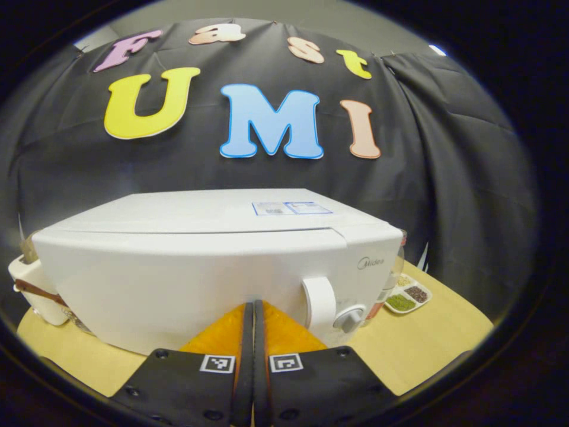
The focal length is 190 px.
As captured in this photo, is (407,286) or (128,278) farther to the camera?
(407,286)

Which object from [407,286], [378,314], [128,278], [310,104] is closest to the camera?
[128,278]

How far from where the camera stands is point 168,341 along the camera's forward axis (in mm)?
141

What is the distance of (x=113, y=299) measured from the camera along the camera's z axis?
10.9 centimetres

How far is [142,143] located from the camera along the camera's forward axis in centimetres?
44.0

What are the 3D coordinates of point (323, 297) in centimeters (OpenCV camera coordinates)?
(3.4, 7.5, 13.7)

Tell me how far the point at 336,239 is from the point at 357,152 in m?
0.678

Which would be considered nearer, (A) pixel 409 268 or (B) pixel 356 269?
(B) pixel 356 269

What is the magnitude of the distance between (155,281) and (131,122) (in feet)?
2.056

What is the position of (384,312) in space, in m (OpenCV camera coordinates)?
(0.255, 0.263, 0.352)

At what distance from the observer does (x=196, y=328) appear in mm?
142

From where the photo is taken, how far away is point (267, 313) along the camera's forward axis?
122 mm

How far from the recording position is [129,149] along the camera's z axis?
42.1 cm

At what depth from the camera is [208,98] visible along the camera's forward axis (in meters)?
0.492

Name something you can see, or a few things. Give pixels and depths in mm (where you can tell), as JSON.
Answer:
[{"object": "white handle", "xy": [319, 303], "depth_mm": 132}, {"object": "white toaster-like appliance", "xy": [50, 309]}, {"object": "white microwave", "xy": [205, 261], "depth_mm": 123}]

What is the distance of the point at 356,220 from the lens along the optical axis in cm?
20.3

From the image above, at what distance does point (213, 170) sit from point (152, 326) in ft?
1.769

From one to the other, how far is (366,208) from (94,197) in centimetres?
101.5
